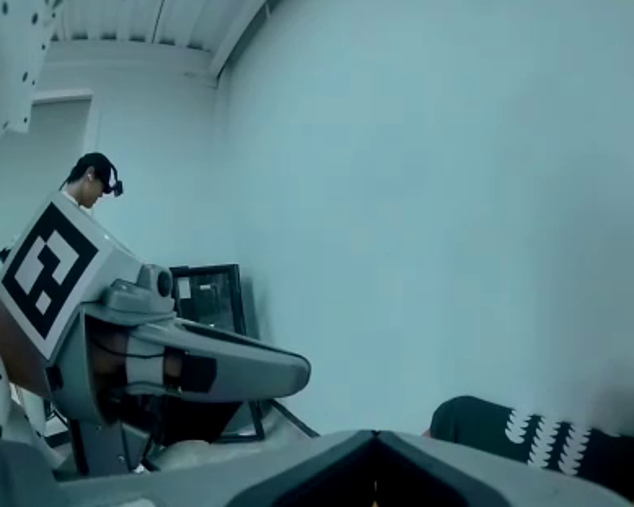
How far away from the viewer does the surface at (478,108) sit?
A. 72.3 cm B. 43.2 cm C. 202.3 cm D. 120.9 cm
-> B
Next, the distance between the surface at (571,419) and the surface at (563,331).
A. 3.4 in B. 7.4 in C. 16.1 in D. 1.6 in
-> B
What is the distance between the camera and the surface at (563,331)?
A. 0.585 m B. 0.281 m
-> B
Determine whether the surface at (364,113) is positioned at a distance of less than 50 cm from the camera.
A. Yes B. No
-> B
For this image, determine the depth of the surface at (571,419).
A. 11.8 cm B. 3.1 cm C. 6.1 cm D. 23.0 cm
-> D
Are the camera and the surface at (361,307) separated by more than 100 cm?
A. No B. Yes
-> A
